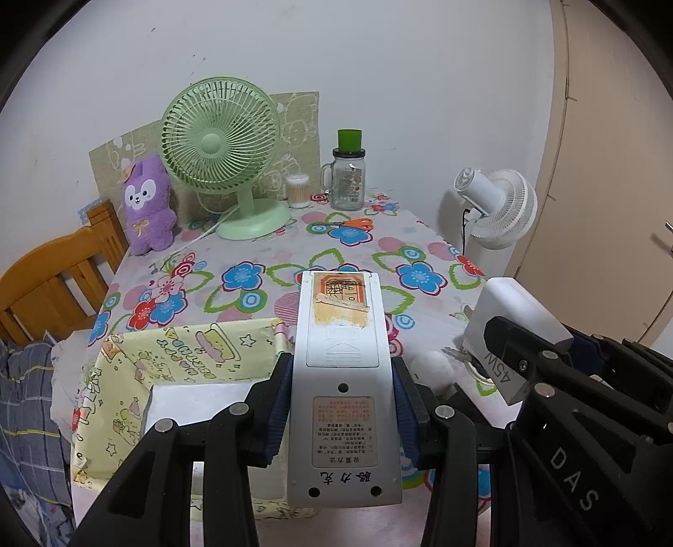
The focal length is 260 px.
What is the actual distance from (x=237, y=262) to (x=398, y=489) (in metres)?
0.432

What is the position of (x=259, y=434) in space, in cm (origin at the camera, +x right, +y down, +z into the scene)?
(-2.5, 4.4, 7.0)

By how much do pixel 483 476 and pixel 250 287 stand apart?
15.54 inches

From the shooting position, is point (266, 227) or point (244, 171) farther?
point (266, 227)

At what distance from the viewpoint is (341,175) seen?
0.524 m

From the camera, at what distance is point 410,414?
0.261ft

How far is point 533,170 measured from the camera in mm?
858

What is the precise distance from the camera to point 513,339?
9.6 centimetres

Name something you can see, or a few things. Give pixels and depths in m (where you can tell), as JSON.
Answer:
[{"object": "yellow cartoon-print fabric bin", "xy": [139, 362], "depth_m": 0.209}, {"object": "green lid", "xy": [349, 141], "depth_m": 0.474}, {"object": "grey remote control", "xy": [340, 378], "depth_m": 0.104}, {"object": "wooden chair", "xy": [54, 285]}, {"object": "green desk fan", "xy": [221, 156], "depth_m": 0.338}, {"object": "cotton-swab tub", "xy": [298, 190], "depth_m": 0.564}]

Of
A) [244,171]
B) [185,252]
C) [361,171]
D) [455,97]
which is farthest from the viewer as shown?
[455,97]

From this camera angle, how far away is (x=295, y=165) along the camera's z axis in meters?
0.594

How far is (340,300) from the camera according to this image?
0.132m

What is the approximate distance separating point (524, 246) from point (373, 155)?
0.977 m

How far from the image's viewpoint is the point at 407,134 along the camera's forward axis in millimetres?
629

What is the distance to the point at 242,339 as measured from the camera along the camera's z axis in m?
0.211

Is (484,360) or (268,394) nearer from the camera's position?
(268,394)

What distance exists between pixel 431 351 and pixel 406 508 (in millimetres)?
172

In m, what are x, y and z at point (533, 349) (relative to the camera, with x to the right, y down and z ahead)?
(0.080, 0.022, 0.083)
